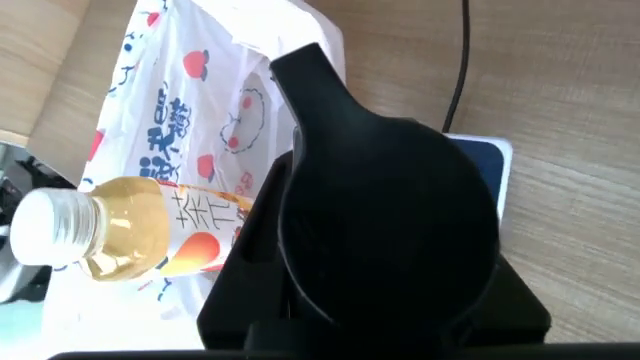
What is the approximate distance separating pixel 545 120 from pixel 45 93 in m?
0.741

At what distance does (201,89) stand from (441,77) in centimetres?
23.9

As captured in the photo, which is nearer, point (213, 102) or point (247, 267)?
point (247, 267)

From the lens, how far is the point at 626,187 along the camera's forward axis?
21.9cm

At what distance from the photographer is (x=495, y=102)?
266 mm

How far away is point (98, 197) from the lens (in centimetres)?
19.2

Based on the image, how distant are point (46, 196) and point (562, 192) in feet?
1.063

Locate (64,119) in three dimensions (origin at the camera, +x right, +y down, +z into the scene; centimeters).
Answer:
(-42.7, -9.9, 54.3)

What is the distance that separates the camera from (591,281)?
0.704 ft

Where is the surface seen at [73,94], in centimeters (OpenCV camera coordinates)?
(-41.9, -14.3, 55.2)

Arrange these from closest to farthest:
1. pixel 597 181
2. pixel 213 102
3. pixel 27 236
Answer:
pixel 27 236
pixel 597 181
pixel 213 102

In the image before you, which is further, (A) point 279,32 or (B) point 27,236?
(A) point 279,32

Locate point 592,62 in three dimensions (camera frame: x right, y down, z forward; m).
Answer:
(0.210, -0.089, 0.246)

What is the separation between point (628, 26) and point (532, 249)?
0.602 feet

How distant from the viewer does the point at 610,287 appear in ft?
0.689

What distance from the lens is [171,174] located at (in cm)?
33.2

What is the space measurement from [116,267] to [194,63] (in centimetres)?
21.6

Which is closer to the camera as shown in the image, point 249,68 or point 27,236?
point 27,236

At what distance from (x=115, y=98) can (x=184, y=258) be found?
16.0cm

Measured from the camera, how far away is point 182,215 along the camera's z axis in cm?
21.8

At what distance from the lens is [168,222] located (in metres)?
0.207

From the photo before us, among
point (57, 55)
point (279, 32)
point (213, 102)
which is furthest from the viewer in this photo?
point (57, 55)

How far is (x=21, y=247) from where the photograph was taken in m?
0.164
